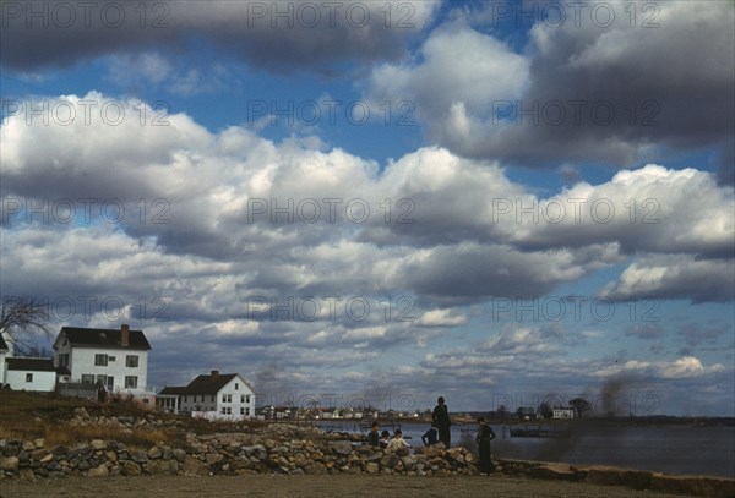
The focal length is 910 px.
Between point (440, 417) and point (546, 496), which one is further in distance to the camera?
point (440, 417)

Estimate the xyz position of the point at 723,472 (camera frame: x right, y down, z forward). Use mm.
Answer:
(30070, 18942, 76500)

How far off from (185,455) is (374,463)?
5.28 metres

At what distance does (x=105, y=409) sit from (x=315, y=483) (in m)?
32.6

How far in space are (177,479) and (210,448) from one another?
257 centimetres

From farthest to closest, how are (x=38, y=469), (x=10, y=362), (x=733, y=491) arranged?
(x=10, y=362), (x=38, y=469), (x=733, y=491)

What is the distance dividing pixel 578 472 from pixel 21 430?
19.3 meters

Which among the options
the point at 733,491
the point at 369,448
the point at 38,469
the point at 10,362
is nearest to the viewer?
the point at 733,491

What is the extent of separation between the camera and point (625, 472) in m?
21.8

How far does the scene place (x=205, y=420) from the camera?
70125 millimetres

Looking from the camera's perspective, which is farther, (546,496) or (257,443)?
(257,443)

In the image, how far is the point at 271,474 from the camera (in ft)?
81.0

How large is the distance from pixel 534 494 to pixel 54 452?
39.7ft

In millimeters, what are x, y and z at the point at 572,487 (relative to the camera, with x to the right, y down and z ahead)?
(4827, 5619, 21297)

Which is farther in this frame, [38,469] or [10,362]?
[10,362]

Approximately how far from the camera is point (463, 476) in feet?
82.0

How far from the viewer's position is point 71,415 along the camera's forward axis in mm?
45281

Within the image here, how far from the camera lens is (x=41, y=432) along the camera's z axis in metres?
30.6

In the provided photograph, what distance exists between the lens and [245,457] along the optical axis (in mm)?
25016

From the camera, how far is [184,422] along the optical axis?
5612 centimetres

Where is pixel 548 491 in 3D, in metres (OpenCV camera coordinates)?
(4.03, 5.41, 20.19)

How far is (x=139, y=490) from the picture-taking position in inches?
769

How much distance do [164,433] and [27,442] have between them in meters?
14.7
